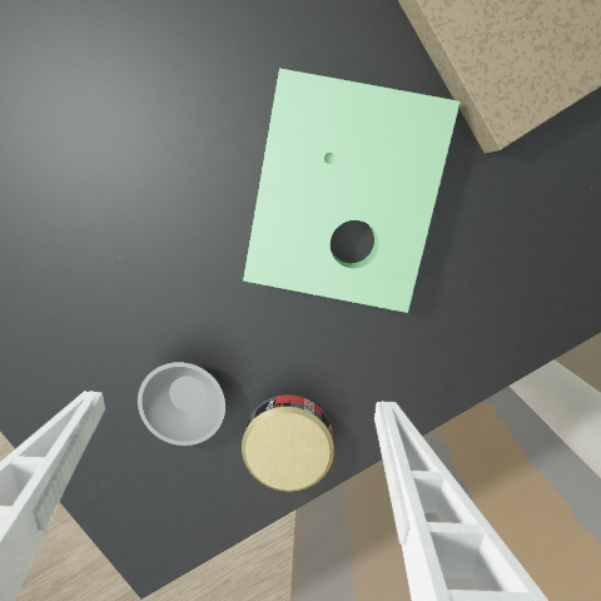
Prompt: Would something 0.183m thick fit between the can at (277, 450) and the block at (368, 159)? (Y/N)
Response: N

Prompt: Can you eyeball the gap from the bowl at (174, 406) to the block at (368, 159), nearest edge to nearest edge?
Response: 0.089m

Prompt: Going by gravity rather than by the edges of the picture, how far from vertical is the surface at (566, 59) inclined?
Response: 90 degrees

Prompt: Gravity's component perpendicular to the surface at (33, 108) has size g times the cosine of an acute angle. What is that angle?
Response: 0 degrees

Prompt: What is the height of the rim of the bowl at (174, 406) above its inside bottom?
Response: 0.025m

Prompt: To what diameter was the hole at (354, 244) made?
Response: 0.040m

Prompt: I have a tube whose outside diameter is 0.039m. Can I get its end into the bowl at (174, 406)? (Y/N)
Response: Y

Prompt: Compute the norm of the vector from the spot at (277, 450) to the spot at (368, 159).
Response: 0.266m

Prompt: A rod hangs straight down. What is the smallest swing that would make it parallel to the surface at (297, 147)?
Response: 90 degrees

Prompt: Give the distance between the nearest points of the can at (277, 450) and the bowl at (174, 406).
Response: 0.023m

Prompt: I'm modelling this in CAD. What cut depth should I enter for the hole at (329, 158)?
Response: 0.005m

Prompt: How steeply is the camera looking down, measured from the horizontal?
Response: 78 degrees

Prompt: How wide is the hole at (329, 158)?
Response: 0.009m

